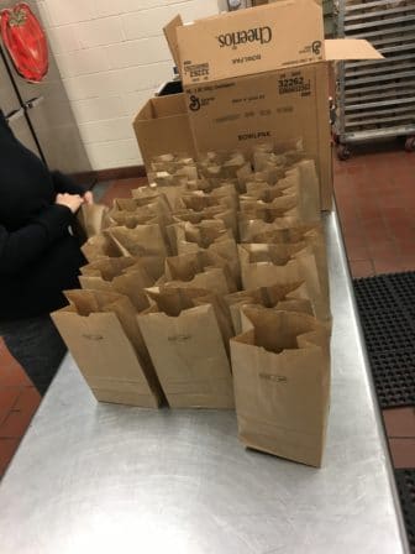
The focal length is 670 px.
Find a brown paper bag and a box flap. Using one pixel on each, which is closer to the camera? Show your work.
Brown paper bag: pixel (283, 385), depth ~ 126.2 cm
Box flap: pixel (350, 50), depth ~ 182.7 cm
Comparison: 126.2 < 182.7
Closer to the camera: brown paper bag
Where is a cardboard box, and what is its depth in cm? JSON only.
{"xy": [164, 127], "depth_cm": 204.8}
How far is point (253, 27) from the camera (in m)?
1.82
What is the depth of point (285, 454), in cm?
134.5
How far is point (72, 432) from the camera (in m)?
1.49
